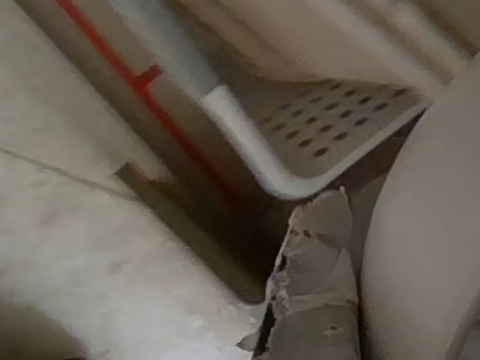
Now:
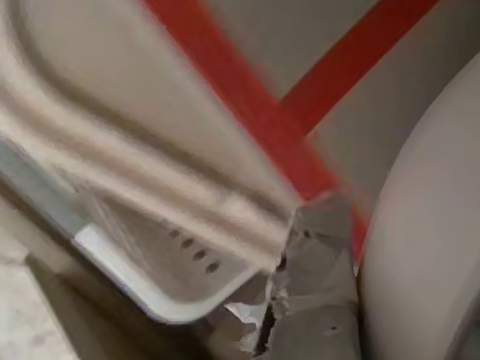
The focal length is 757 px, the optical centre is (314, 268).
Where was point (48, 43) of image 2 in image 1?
out of view
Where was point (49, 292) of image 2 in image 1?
[143, 197]
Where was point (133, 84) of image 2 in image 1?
out of view
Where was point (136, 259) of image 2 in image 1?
[256, 129]
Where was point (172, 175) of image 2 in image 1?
out of view
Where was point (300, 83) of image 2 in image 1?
out of view
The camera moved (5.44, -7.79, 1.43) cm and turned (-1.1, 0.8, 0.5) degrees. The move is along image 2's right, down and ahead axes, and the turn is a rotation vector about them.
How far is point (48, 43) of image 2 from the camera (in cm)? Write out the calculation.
Match in image 1: out of view, so can't triangulate
Depth by eye ≈ 21.2 cm
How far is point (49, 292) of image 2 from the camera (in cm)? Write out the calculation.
Match in image 1: (143, 197)
Lens distortion: small
With the camera's turn undone = (143, 197) rotated by (1.1, -0.8, -0.5) degrees = (131, 184)
Disparity in y = 184 − 292 = -108 px
Pixels from centre = 184 − 268 = -84 px
Depth = (focal length × move down − pixels from centre × move ahead) / disparity = (757 × (-7.79) − (-84) × 1.43) / (-108) = (-5897.03 − (-120.12)) / (-108) = -5776.91 / (-108) = 53.5 cm
